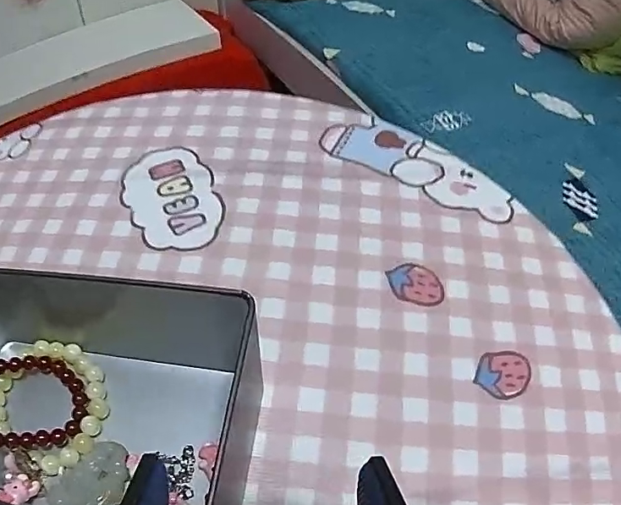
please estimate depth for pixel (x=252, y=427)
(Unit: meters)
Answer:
0.206
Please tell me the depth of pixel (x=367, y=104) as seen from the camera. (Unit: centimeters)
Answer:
92.4
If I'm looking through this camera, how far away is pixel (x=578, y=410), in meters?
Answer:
0.229
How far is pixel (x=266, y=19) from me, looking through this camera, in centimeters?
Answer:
115.3
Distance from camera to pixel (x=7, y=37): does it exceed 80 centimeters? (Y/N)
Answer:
Y
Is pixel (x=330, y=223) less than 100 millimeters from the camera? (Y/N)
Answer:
N
